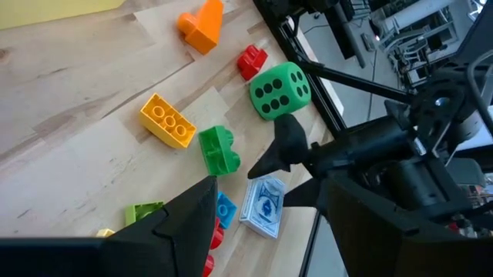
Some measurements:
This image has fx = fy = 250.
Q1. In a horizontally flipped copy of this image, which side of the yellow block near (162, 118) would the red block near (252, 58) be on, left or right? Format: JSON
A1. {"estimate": "left"}

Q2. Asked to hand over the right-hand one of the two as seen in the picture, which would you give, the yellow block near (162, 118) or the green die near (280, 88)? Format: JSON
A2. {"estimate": "the green die"}

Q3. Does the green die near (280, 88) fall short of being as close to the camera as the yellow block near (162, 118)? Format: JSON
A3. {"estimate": "yes"}

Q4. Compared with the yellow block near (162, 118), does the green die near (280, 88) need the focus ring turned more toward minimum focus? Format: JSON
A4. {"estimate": "no"}

